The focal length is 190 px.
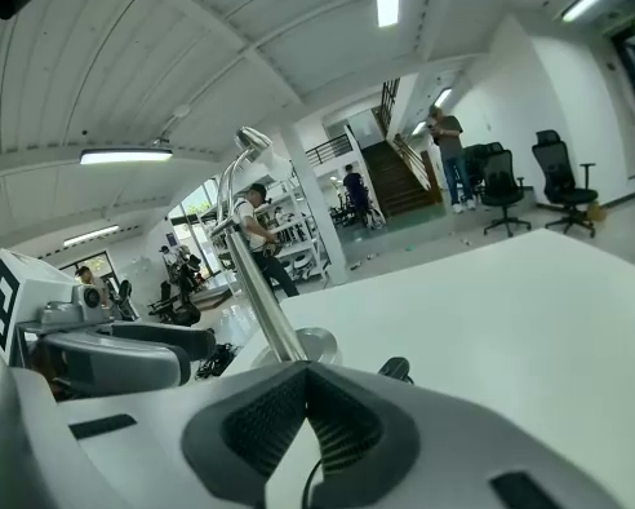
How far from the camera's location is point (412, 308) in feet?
1.09

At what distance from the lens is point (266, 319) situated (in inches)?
10.04

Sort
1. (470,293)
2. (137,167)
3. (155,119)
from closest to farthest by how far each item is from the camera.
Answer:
(470,293), (155,119), (137,167)

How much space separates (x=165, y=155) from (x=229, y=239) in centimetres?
288.2

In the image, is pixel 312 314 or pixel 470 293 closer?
pixel 470 293

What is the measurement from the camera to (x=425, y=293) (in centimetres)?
35.4

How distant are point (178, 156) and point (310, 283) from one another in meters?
2.98

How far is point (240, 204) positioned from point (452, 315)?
5.908ft

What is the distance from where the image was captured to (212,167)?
3520 mm

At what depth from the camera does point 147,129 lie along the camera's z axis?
177.1cm

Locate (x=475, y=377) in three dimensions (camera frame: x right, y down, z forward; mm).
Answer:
(176, 131, 157)

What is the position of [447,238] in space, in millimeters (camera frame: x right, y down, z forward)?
(1951, -267, 2666)

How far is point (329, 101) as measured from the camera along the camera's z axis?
8.704ft

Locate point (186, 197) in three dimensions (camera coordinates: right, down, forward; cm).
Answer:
(-305.0, -140.3, 398.2)

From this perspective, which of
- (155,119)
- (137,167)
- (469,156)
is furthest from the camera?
(469,156)

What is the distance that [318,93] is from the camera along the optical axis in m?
2.63

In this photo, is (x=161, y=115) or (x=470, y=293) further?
(x=161, y=115)

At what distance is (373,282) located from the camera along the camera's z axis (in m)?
0.49

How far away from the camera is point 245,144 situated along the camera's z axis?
322 millimetres

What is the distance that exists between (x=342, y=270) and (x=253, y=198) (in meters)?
1.46

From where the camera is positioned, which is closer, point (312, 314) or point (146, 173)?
point (312, 314)

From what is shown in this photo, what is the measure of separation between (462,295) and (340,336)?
0.770ft

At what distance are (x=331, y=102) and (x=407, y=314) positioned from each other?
340.2cm
